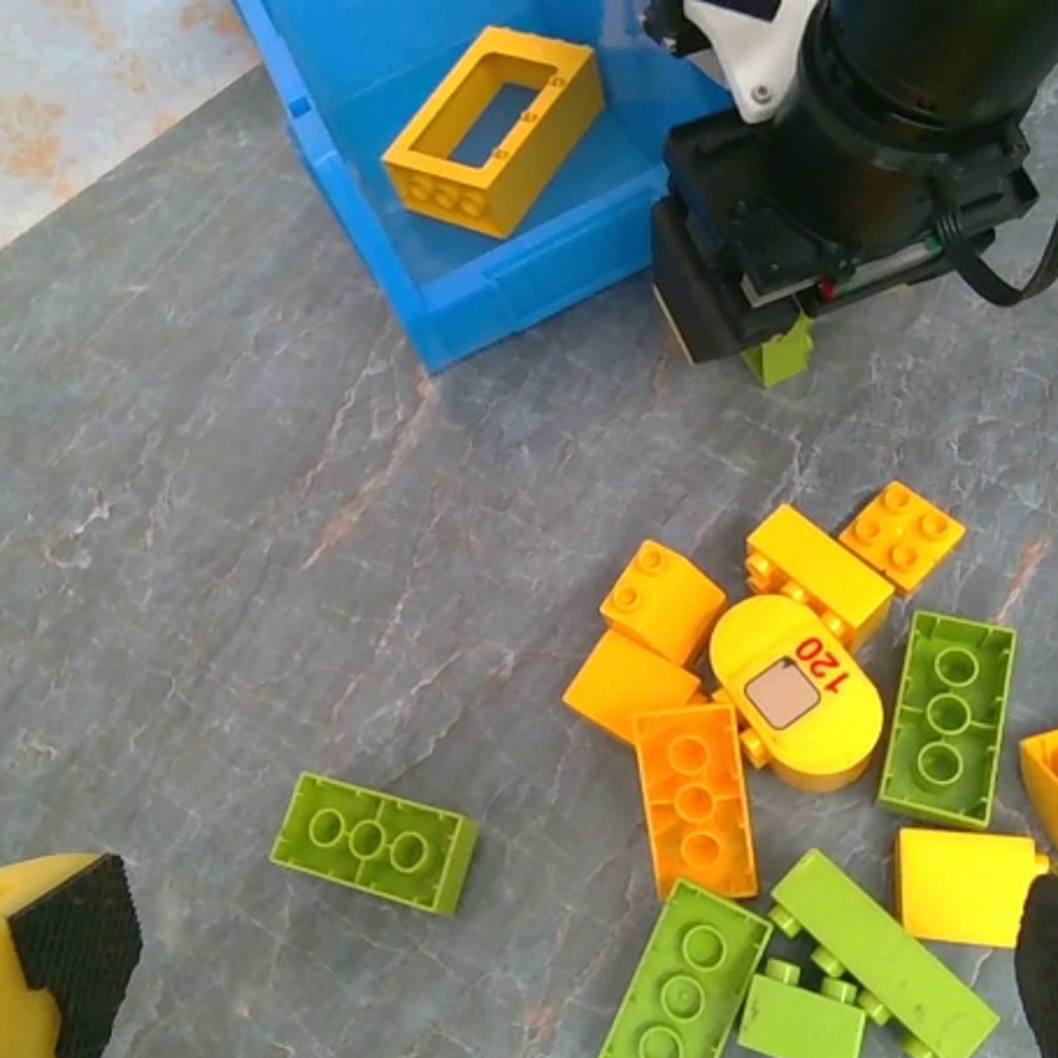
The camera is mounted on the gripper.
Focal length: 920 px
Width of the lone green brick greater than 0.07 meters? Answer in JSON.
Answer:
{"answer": false}
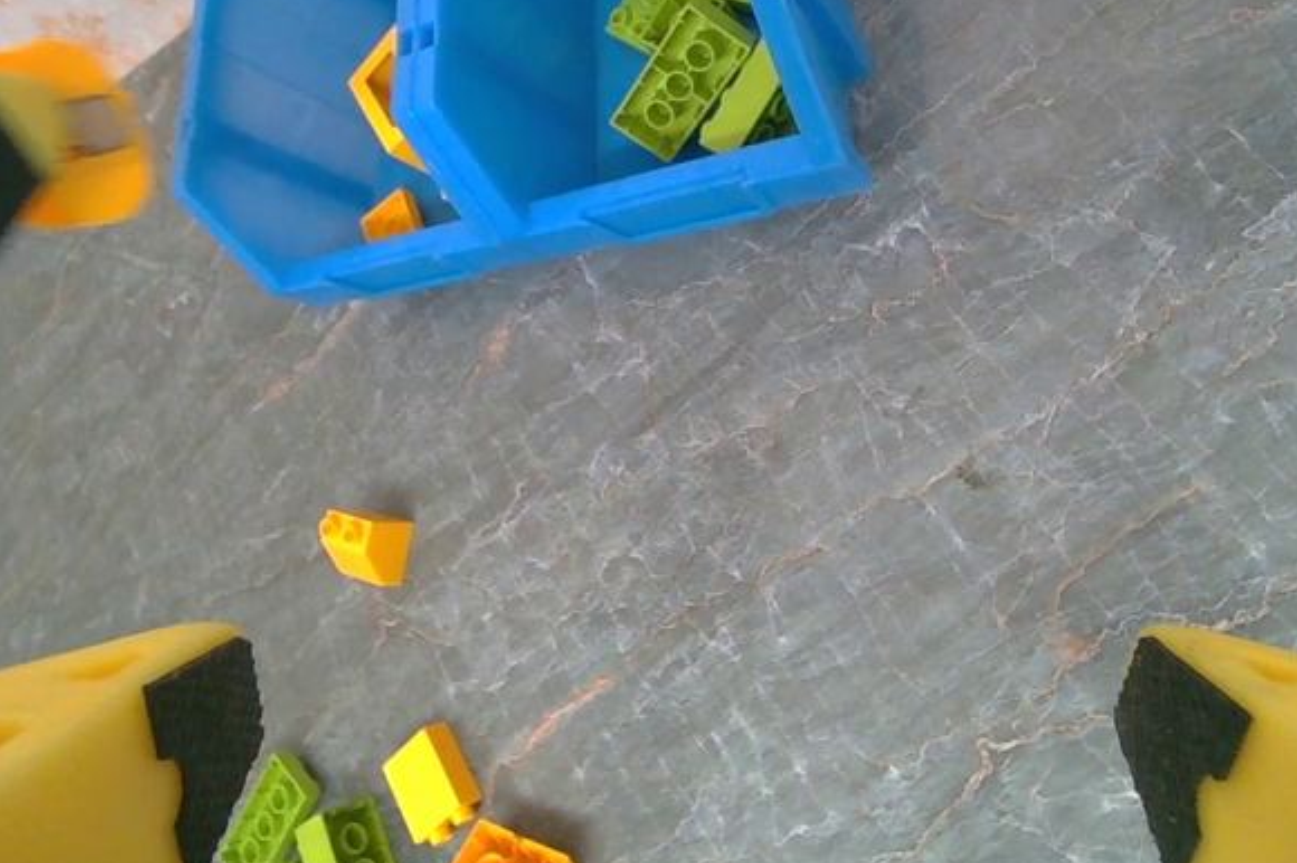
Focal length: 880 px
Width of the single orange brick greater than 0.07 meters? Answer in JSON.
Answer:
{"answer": false}
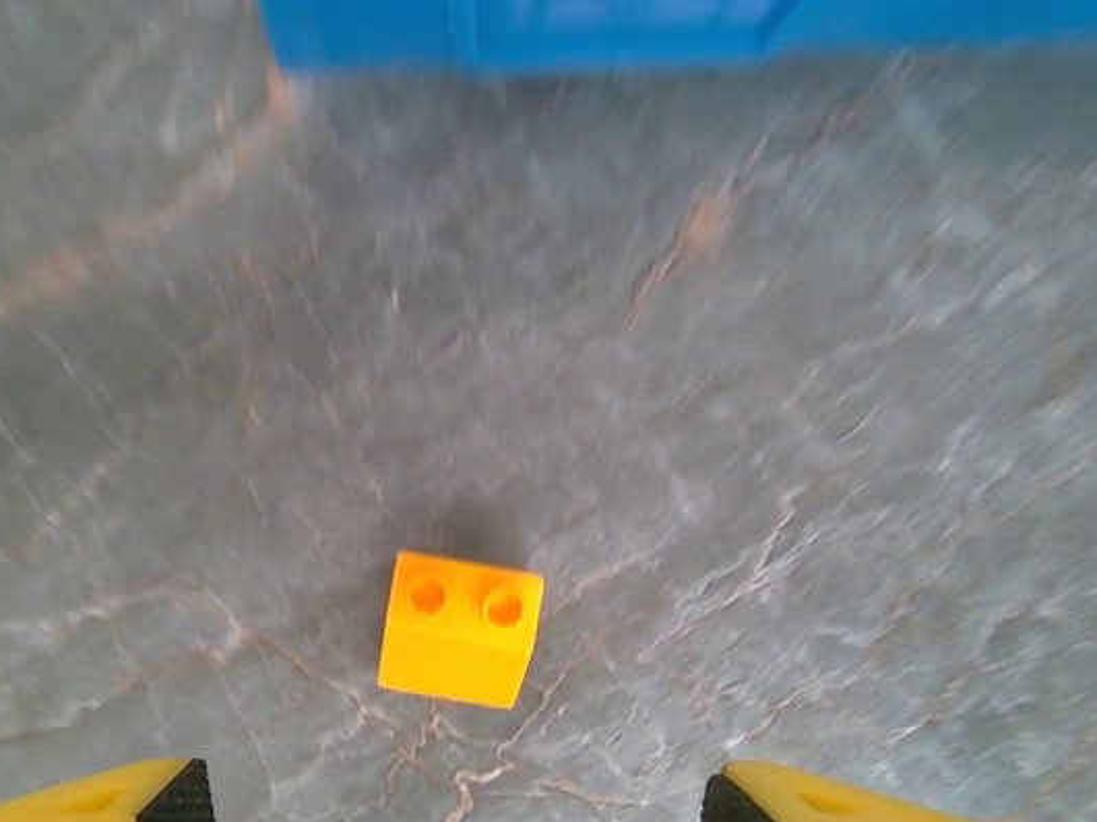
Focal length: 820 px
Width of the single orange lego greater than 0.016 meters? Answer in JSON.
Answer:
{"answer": true}
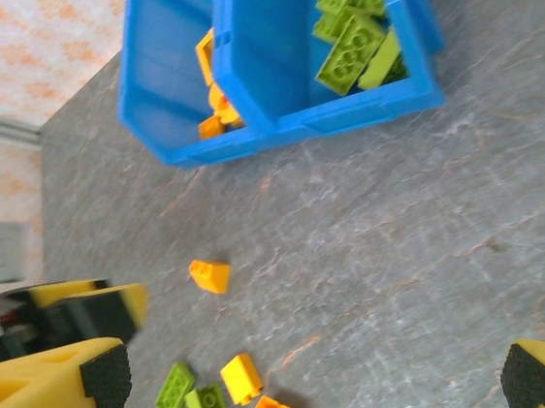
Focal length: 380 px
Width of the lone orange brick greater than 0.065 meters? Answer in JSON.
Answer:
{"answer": false}
